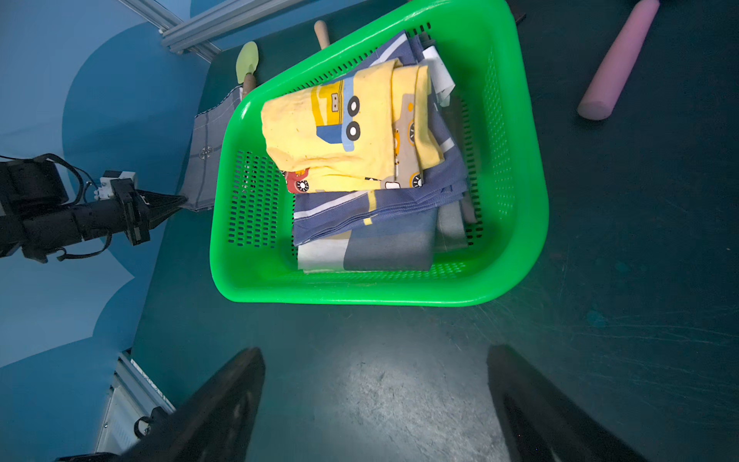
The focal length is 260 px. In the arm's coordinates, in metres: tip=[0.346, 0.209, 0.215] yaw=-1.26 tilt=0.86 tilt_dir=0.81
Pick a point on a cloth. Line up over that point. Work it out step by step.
Cloth: pixel (388, 246)
Spot straight below the gripper: (465, 326)
Error right in the image: about -0.061 m
Error up in the image: about 0.075 m
Image right, in the arm's axes = (cos(yaw), sin(yaw)) = (cos(-1.26), sin(-1.26)) = (0.306, -0.952)
Image up, in the arm's axes = (-sin(yaw), cos(yaw)) = (0.952, 0.306)
Move = error right * image right + error up * image up = -0.061 * (0.306, -0.952) + 0.075 * (0.952, 0.306) = (0.053, 0.081) m
New position = tip + move = (0.346, 0.209) + (0.053, 0.081) = (0.399, 0.290) m
Distance to move = sqrt(0.053^2 + 0.081^2) = 0.097 m
Lined up before the move (within 0.02 m)? 0.097 >= 0.02, so no
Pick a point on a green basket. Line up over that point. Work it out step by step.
Green basket: pixel (470, 27)
Spot straight below the gripper: (465, 326)
Error right in the image: about 0.042 m
Error up in the image: about 0.251 m
Image right, in the arm's axes = (cos(yaw), sin(yaw)) = (cos(-1.26), sin(-1.26)) = (0.306, -0.952)
Image up, in the arm's axes = (-sin(yaw), cos(yaw)) = (0.952, 0.306)
Move = error right * image right + error up * image up = 0.042 * (0.306, -0.952) + 0.251 * (0.952, 0.306) = (0.252, 0.037) m
New position = tip + move = (0.346, 0.209) + (0.252, 0.037) = (0.598, 0.246) m
Distance to move = sqrt(0.252^2 + 0.037^2) = 0.255 m
Lined up before the move (within 0.02 m)? 0.255 >= 0.02, so no
